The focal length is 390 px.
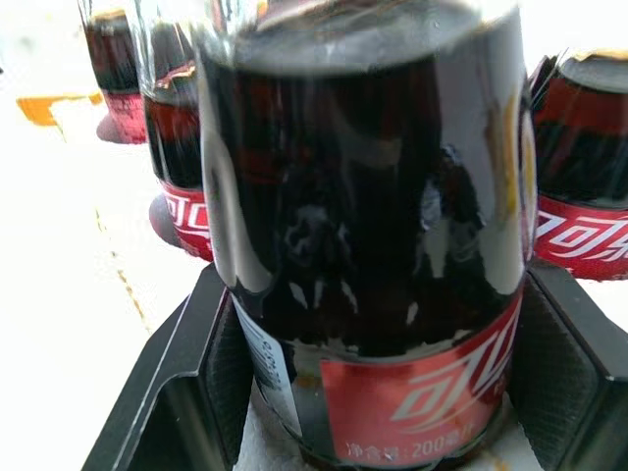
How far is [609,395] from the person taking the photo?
0.055 m

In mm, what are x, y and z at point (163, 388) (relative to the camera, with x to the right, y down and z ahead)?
(-21, 22, 56)

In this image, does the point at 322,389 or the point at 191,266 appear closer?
the point at 322,389

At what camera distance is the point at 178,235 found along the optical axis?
0.100 metres

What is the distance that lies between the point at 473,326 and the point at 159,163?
7.8 cm

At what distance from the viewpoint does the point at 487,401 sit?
6.5cm

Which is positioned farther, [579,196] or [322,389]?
[579,196]

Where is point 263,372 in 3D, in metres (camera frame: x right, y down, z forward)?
(-0.008, 0.024, 0.067)

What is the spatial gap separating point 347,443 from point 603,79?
8.5 cm

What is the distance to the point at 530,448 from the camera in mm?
71

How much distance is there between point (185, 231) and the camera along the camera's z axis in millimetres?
97

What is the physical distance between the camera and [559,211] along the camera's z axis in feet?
0.278

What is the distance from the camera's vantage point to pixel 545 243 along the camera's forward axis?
0.295 feet

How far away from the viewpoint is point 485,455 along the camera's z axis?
0.072 meters

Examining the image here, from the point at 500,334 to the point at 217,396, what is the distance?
0.046m

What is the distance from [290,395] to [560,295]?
0.160 ft

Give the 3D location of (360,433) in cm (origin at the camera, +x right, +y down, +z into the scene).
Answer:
(0.8, 3.1, 6.1)

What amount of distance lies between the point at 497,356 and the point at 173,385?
0.051 meters

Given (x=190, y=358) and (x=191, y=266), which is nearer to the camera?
(x=190, y=358)

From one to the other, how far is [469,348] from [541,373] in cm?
2.1

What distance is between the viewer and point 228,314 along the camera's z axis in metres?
0.068
